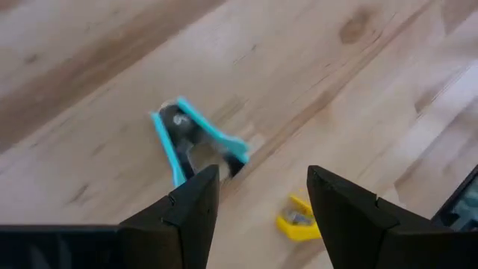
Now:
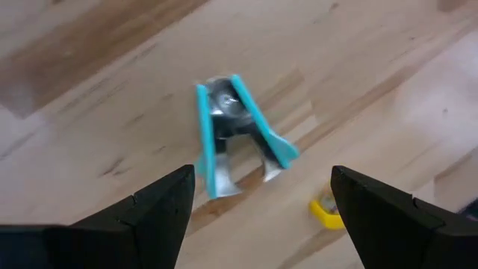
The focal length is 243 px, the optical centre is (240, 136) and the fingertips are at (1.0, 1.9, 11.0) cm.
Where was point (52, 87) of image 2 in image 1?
[26, 127]
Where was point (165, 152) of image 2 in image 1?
[128, 175]
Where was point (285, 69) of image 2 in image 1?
[225, 97]
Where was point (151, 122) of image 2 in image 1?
[112, 149]
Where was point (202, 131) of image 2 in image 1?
[164, 147]
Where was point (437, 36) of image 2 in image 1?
[349, 61]
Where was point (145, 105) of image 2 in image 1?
[106, 135]
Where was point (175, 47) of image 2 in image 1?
[129, 86]
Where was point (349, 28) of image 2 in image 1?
[271, 61]
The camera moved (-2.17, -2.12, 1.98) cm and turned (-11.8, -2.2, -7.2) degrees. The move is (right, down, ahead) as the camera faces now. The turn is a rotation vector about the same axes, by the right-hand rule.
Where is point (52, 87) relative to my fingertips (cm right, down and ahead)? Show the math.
In image 1: (26, 127)
Lens distortion: small
Without the rotation = (26, 127) rotated by (11.8, 2.2, 7.2) degrees = (40, 50)
Parallax in y = 50 - 87 = -37 px
Pixels from centre = 50 - 136 = -86 px
Depth = (focal length * move down - pixels from centre * move ahead) / parallax = (243 * (-2.12) - (-86) * 1.98) / (-37) = (-515.16 - (-170.28)) / (-37) = -344.88 / (-37) = 9.3 cm
Right of the camera = (x - centre x) * depth / focal length = (52 - 240) * 9.3 / 243 = -7.2 cm
Down from the camera = (y - centre y) * depth / focal length = (87 - 136) * 9.3 / 243 = -1.9 cm
Offset = (right, down, depth) - fingertips = (-7.2, -1.9, 9.3) - (1.0, 1.9, 11.0) = (-8.2, -3.8, -1.7) cm
Between the fingers? no
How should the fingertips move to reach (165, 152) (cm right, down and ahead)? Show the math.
In image 1: (128, 175)
Lens distortion: small
Without the rotation = (128, 175) rotated by (11.8, 2.2, 7.2) degrees = (139, 111)
Parallax in y = 111 - 152 = -41 px
Pixels from centre = 111 - 136 = -25 px
Depth = (focal length * move down - pixels from centre * move ahead) / parallax = (243 * (-2.12) - (-25) * 1.98) / (-41) = (-515.16 - (-49.5)) / (-41) = -465.66 / (-41) = 11.4 cm
Right of the camera = (x - centre x) * depth / focal length = (165 - 240) * 11.4 / 243 = -3.5 cm
Down from the camera = (y - centre y) * depth / focal length = (152 - 136) * 11.4 / 243 = 0.8 cm
Offset = (right, down, depth) - fingertips = (-3.5, 0.8, 11.4) - (1.0, 1.9, 11.0) = (-4.5, -1.1, 0.4) cm
Between the fingers? maybe
